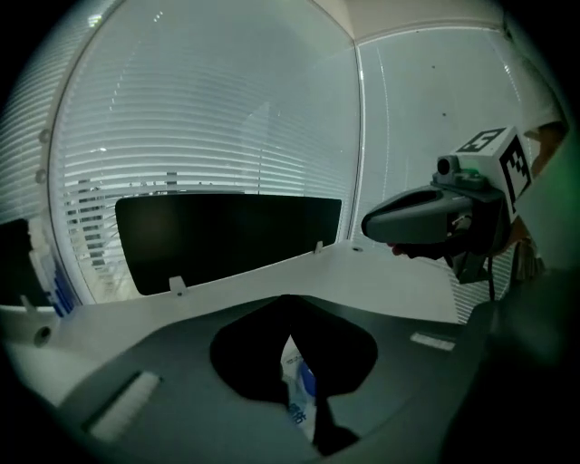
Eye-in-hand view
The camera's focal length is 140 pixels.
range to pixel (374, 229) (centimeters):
12
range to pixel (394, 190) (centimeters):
61
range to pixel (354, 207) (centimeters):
77
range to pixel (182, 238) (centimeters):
26
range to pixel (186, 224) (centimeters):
26
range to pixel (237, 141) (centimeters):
30
